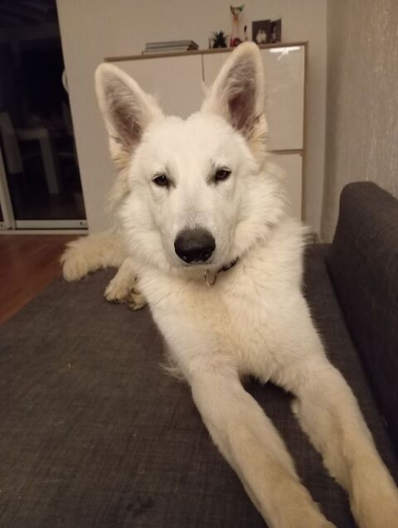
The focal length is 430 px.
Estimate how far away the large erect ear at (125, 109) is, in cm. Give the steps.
Opposite edges: (101, 63), (126, 166)
Actual span ≈ 14.3 cm
Span in pixels = √((126 − 101)² + (166 − 63)²) = 106 px
Depth = focal length × actual span / span in pixels = 430 × 14.3 / 106 = 58.0 cm
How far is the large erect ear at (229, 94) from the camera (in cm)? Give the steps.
Opposite edges: (252, 42), (258, 160)
Actual span ≈ 16.0 cm
Span in pixels = √((258 − 252)² + (160 − 42)²) = 118 px
Depth = focal length × actual span / span in pixels = 430 × 16.0 / 118 = 58.3 cm
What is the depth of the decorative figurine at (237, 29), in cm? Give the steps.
Opposite edges: (236, 6), (235, 46)
Actual span ≈ 25.6 cm
Span in pixels = √((236 − 235)² + (46 − 6)²) = 40 px
Depth = focal length × actual span / span in pixels = 430 × 25.6 / 40 = 275.2 cm
